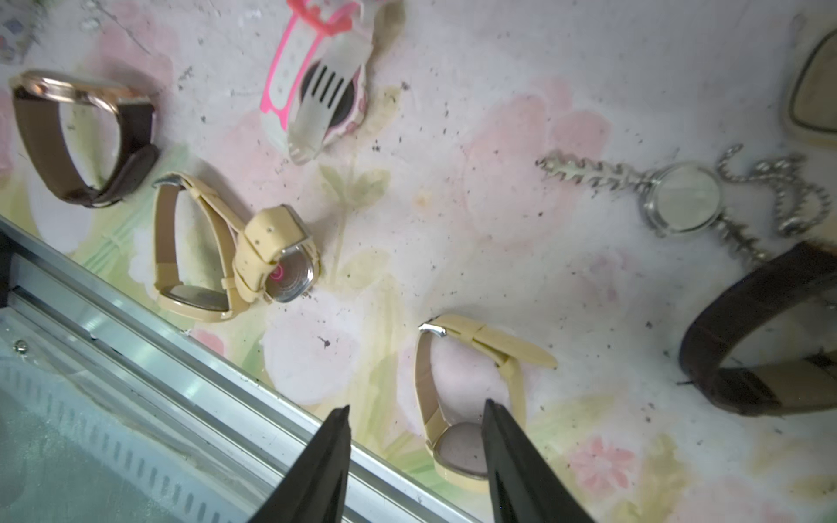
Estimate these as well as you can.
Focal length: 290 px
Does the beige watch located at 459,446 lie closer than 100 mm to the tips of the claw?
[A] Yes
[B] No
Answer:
[A]
